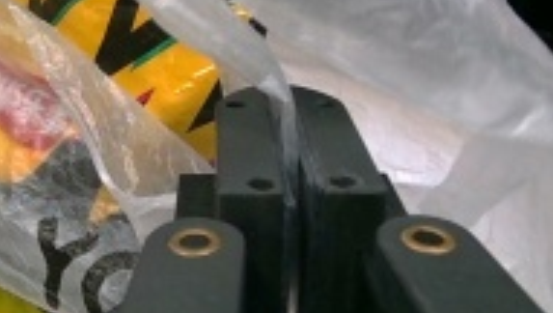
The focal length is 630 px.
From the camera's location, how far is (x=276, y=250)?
8.1 cm

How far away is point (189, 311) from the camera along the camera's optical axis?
0.061m

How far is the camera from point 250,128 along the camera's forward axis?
0.096 meters

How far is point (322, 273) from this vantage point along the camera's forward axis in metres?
0.083

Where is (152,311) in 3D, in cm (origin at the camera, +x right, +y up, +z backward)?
(-1.2, -1.5, -6.1)

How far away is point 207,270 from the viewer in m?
0.067

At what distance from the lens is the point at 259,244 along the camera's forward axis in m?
0.080

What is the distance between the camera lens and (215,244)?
7.2 centimetres

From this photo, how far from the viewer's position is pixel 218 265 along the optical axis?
68 mm
